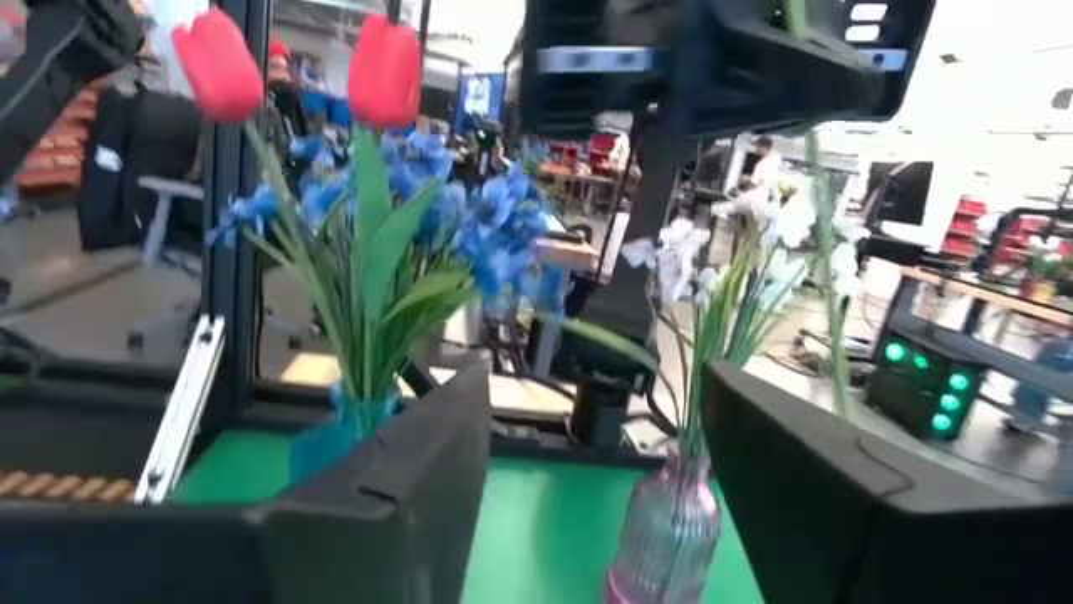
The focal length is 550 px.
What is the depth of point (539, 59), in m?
0.21
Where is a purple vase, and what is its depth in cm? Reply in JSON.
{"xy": [658, 576], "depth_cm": 33.9}
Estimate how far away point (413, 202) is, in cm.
28.8
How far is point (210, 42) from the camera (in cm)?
24.3
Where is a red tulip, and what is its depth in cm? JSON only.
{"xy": [386, 61], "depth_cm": 22.8}
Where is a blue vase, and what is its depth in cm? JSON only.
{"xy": [322, 445], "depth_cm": 34.2}
